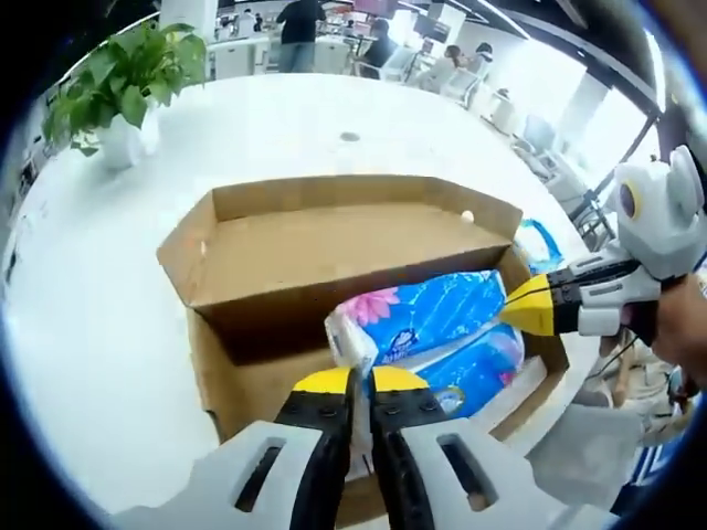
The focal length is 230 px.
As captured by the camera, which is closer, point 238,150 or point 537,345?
point 537,345

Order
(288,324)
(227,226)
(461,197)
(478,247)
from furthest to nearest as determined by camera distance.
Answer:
(461,197) > (227,226) > (478,247) > (288,324)

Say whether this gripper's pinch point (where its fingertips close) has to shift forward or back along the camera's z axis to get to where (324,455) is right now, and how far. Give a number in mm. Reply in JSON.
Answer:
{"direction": "back", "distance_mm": 75}

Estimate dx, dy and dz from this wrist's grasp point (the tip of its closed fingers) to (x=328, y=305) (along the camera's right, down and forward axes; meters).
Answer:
(-0.022, -0.020, 0.042)

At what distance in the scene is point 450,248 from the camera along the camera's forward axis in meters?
0.189

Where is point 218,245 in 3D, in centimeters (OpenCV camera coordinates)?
(-12.9, -1.5, 18.0)

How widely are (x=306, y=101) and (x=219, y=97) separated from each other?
0.929 ft

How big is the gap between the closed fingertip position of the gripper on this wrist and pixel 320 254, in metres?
0.081

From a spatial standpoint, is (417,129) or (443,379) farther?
(417,129)

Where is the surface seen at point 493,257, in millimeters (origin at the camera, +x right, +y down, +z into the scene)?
(139, -5, 219)

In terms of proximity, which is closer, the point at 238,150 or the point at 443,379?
the point at 443,379

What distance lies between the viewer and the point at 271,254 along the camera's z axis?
17.1cm

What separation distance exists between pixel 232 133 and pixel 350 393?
0.485m

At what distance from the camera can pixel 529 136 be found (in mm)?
1835

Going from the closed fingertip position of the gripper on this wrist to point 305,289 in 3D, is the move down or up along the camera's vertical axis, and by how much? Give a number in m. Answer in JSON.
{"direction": "up", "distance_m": 0.034}

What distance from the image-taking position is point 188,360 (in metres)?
0.163

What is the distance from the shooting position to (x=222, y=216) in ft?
0.745

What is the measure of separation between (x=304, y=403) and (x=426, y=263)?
13.3cm

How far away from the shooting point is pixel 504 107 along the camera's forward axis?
10.285 ft

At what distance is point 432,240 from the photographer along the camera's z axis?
0.205m

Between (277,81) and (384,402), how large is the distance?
89.1cm

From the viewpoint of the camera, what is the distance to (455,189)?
28.7 centimetres

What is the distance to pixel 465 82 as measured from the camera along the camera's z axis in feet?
6.778

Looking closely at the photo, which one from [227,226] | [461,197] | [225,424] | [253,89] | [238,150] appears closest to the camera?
[225,424]

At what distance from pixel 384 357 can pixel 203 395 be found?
0.340 feet

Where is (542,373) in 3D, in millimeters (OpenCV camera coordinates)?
(185, 113, 164)

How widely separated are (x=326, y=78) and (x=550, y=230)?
0.879m
